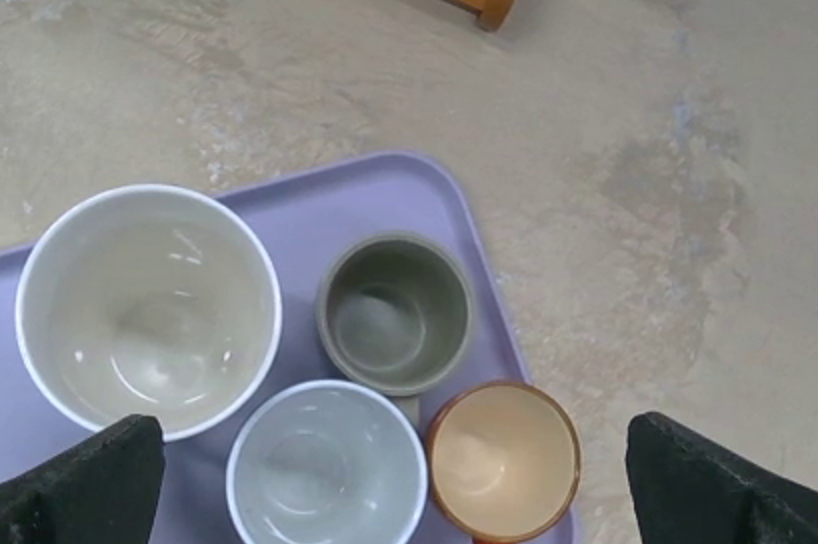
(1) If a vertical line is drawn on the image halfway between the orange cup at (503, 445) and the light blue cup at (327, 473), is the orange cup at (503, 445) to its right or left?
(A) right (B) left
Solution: A
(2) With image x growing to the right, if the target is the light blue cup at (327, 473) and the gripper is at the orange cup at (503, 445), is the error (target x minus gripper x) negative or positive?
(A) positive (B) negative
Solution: B
